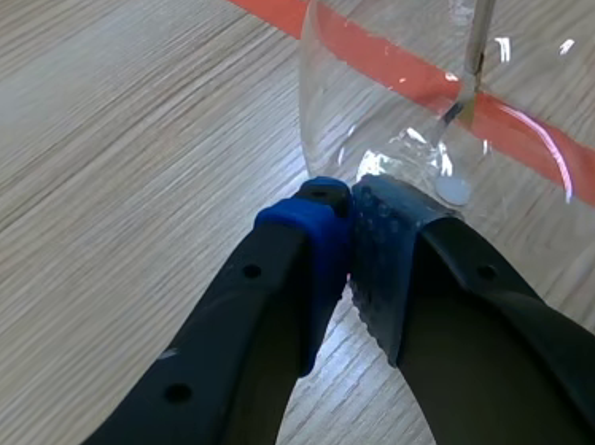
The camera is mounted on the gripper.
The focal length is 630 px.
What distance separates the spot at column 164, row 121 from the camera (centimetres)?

approx. 23.2 centimetres

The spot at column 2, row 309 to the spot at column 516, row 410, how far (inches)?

approx. 6.5 inches

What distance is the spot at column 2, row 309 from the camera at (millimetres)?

approx. 194 millimetres

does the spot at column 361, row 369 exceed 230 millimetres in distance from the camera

no

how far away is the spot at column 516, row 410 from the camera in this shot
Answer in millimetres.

approx. 78 millimetres

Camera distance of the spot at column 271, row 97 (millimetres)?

approx. 234 millimetres

